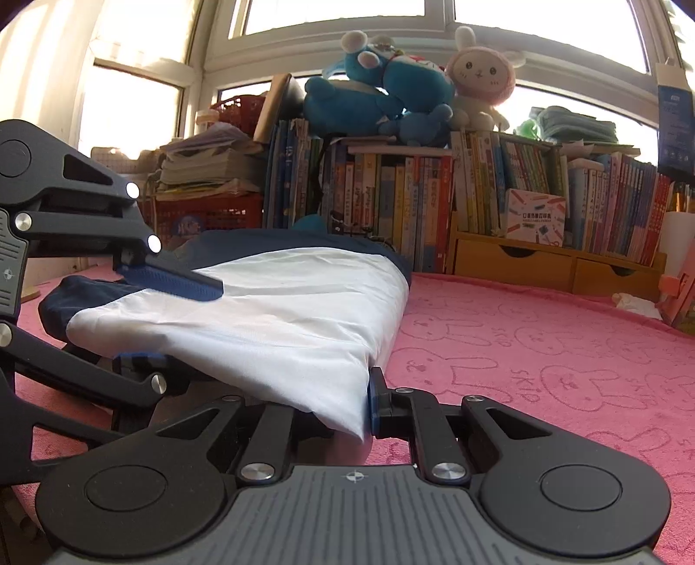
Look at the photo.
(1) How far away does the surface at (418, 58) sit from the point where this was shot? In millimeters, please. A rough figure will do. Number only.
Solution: 511
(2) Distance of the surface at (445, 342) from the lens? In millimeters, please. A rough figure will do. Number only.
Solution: 308
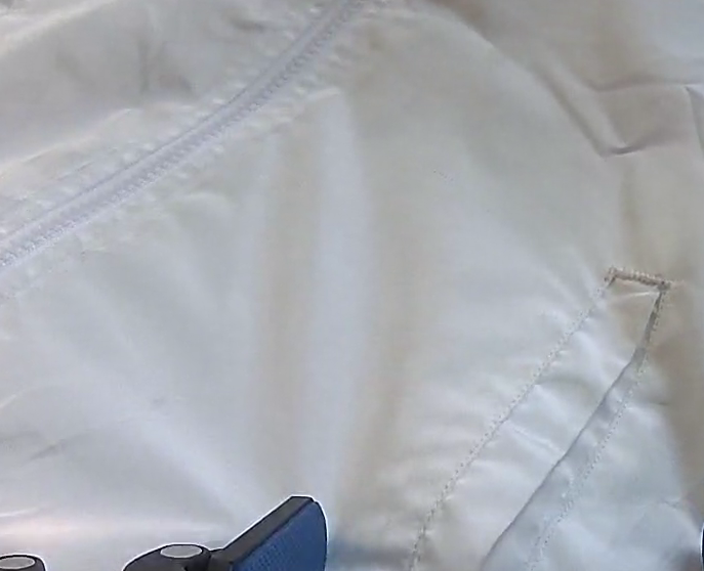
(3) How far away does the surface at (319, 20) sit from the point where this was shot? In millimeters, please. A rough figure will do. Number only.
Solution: 257
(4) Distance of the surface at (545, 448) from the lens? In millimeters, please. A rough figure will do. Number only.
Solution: 160
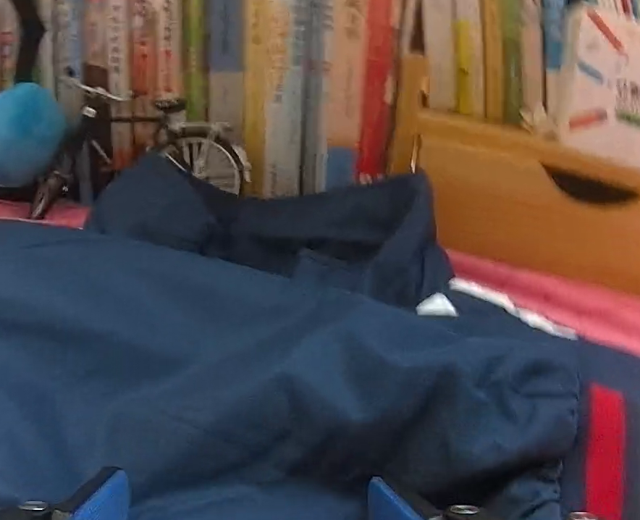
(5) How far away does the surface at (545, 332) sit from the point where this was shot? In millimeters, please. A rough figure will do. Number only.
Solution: 221
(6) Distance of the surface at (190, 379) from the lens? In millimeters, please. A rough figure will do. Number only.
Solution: 173
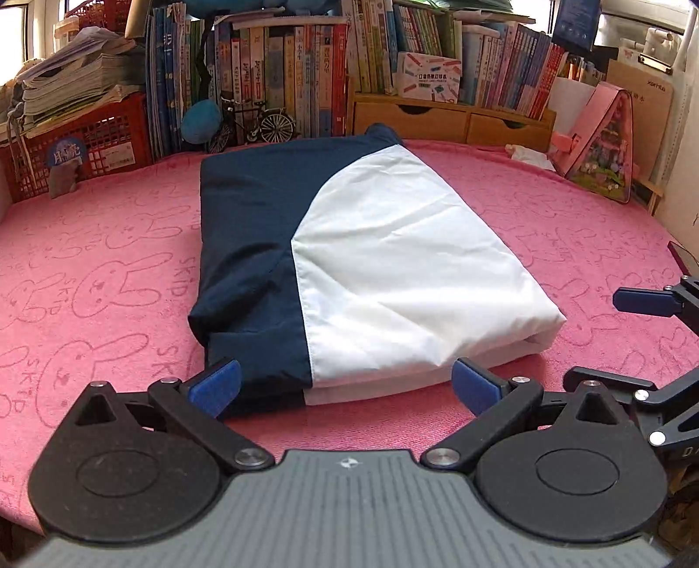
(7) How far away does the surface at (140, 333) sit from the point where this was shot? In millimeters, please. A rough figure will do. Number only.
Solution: 204
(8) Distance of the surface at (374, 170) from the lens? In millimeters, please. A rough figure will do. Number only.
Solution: 287
